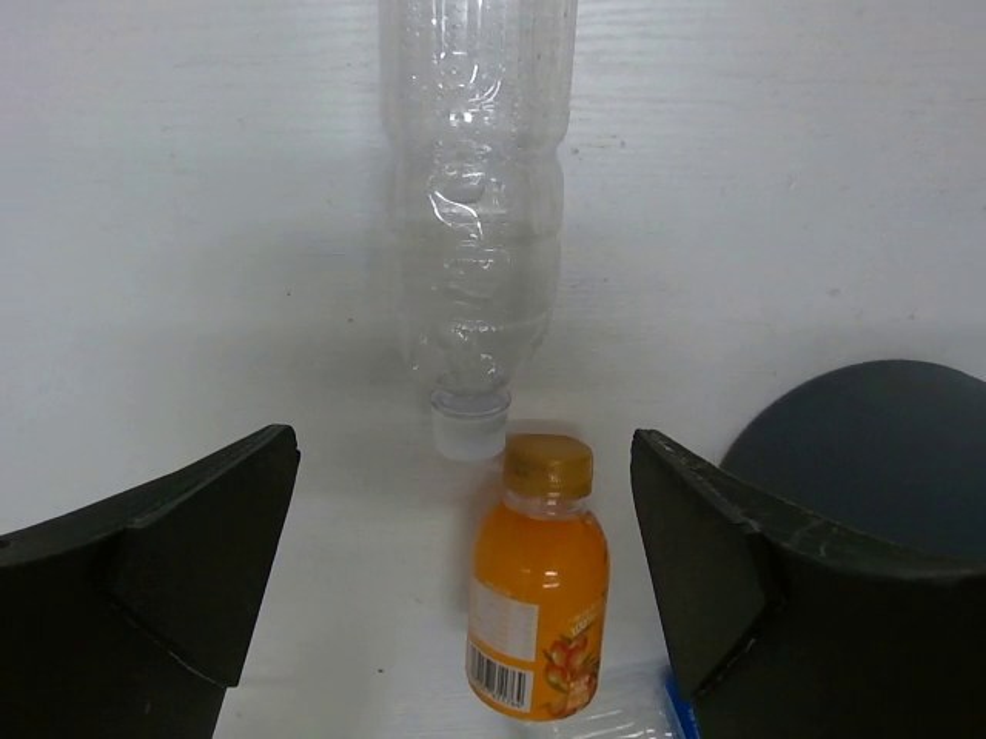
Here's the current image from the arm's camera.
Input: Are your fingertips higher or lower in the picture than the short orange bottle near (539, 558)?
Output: Higher.
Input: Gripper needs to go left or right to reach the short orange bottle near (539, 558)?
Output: Right.
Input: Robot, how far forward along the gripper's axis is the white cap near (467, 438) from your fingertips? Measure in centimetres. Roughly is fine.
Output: About 5 cm.
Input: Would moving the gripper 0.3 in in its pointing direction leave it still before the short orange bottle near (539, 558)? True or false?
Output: True.
